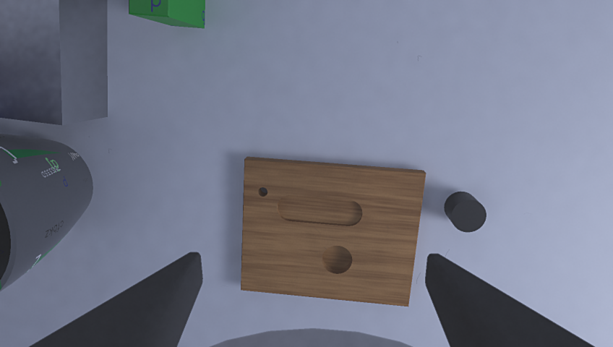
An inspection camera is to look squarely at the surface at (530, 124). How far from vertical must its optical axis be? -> 0°
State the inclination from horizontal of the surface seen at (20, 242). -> 89°
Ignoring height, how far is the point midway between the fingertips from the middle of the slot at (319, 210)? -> 38 mm
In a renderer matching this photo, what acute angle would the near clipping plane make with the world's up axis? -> 76°
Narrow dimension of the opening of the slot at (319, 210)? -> 20 mm
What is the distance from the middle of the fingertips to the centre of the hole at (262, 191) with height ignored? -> 54 mm
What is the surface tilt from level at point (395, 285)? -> 0°
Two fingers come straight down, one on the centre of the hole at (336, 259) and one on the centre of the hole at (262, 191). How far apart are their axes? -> 74 mm
